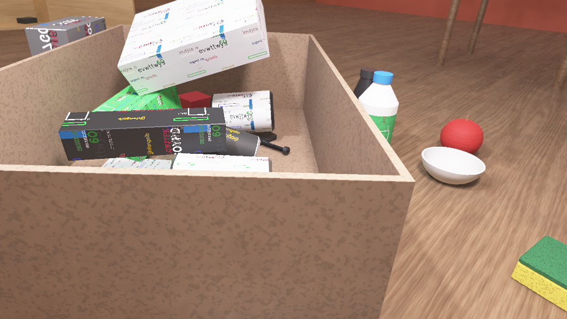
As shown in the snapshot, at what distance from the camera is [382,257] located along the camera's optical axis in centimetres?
26.0

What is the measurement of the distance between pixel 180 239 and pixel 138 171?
0.06 metres

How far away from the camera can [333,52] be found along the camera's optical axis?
57.81 inches

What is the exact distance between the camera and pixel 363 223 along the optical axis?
24.4 centimetres

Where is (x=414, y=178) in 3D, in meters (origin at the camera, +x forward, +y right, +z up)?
(0.579, 0.213, -0.030)

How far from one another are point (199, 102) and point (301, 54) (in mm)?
247

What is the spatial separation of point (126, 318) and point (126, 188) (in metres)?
0.12

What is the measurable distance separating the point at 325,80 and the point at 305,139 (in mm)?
168

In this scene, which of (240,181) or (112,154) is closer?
(240,181)

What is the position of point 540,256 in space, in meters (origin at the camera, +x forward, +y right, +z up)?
(0.382, 0.276, -0.104)

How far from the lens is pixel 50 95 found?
0.49 m

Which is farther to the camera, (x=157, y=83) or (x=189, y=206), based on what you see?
(x=157, y=83)

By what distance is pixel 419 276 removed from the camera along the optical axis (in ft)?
1.27

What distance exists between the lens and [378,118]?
0.57 metres

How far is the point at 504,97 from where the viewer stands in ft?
3.37

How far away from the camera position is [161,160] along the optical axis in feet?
1.83

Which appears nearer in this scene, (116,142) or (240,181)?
(240,181)
